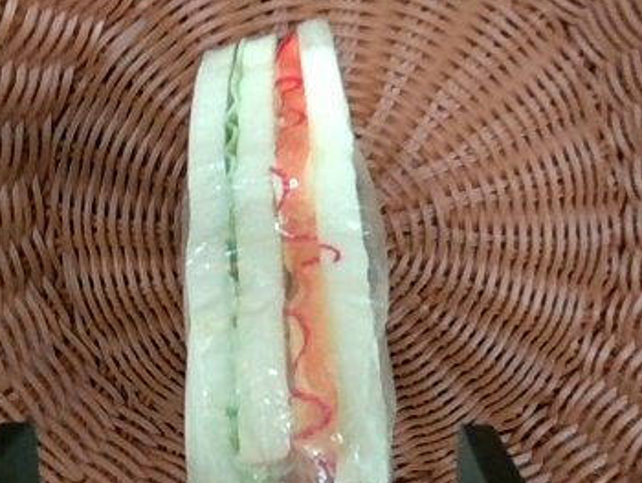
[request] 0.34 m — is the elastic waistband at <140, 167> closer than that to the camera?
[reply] not in the image
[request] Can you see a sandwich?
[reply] yes
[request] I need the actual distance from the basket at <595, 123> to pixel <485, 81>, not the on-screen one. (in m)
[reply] approx. 0.044 m
